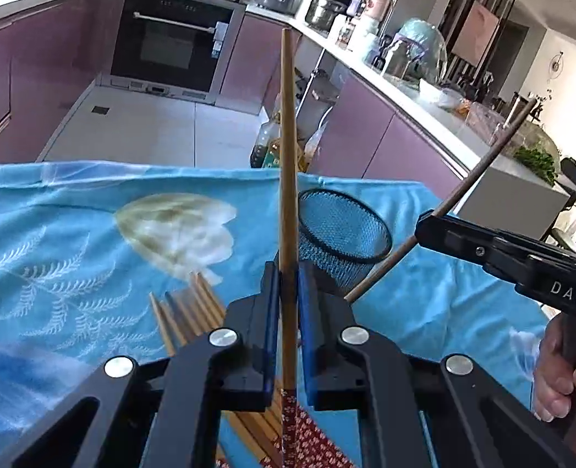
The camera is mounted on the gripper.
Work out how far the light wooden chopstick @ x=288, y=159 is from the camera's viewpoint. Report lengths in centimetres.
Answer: Looks like 12.5 cm.
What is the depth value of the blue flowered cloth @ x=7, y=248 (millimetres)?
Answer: 226 mm from the camera.
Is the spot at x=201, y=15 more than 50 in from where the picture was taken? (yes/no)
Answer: yes
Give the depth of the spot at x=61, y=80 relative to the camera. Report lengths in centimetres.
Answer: 126.2 cm, roughly.
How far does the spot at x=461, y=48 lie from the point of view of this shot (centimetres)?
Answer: 305.8 cm.
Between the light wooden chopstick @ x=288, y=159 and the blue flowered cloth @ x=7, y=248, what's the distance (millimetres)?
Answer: It comes to 273 mm.
